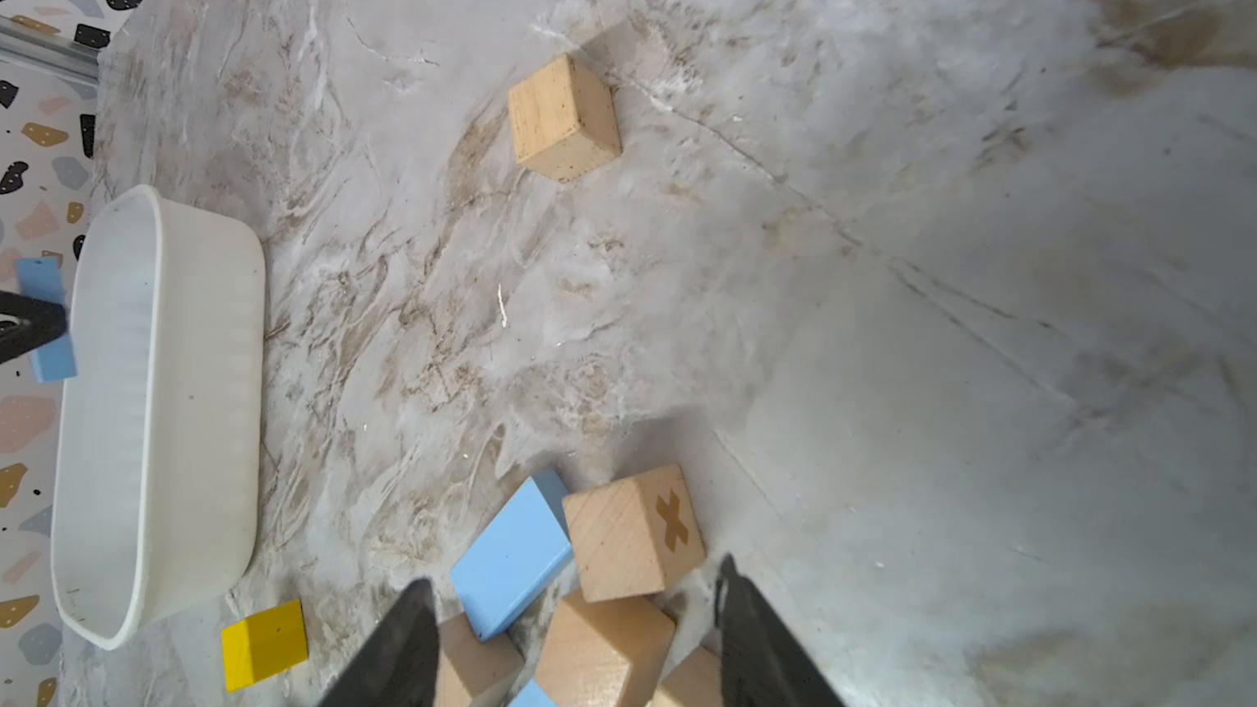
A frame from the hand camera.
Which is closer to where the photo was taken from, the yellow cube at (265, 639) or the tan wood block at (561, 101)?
It looks like the tan wood block is nearer.

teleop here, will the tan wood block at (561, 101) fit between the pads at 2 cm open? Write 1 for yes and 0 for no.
0

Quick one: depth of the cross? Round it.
About 17 cm from the camera.

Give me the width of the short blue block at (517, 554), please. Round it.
roughly 3 cm

